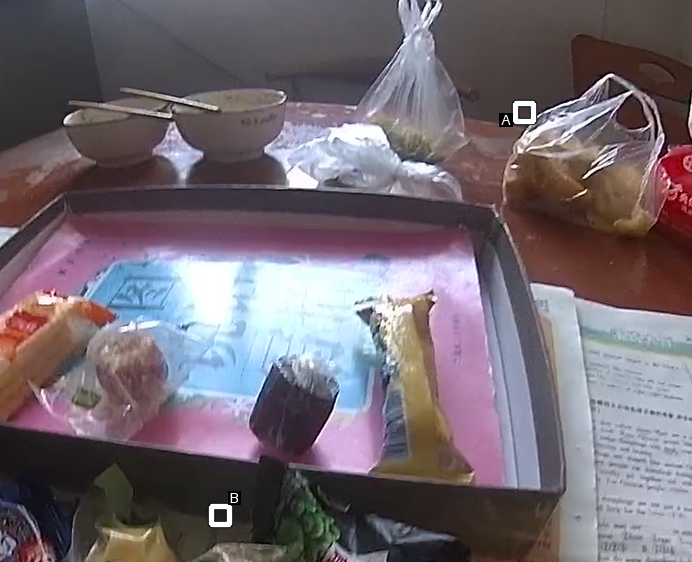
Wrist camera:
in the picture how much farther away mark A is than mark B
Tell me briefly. Measured from the camera, mark A sits behind mark B by 1115 mm.
